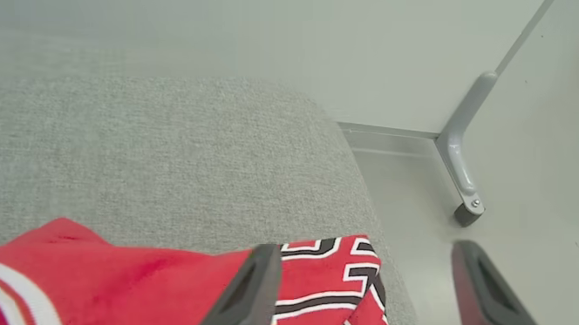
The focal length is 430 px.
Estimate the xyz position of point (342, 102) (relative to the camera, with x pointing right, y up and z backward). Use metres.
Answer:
(0.101, 0.111, -0.819)

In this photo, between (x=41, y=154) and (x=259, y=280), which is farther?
(x=41, y=154)

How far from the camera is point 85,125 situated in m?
0.28

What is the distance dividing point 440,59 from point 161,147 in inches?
25.04

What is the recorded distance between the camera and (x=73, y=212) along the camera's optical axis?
235 mm

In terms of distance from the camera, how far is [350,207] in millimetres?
310

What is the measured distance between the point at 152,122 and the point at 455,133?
734mm

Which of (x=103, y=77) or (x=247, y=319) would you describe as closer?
(x=247, y=319)

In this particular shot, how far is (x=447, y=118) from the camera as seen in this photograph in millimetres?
894

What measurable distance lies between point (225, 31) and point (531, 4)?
1.682 feet

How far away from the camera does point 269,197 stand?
0.29 meters

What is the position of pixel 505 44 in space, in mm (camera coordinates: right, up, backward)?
(395, 217, -776)

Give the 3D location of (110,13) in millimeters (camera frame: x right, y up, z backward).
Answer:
(-234, 195, -637)

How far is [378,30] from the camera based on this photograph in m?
0.72

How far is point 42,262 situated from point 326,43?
2.007 feet

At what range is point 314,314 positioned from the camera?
192 millimetres

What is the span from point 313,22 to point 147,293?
58.4 centimetres

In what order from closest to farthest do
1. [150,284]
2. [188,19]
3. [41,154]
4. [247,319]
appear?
[247,319] < [150,284] < [41,154] < [188,19]

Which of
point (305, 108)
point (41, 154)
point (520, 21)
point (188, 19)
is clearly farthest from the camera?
point (520, 21)

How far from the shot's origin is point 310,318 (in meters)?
0.19

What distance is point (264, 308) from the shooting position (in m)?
0.09

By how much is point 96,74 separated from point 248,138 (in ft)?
0.36

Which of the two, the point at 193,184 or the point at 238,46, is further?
the point at 238,46
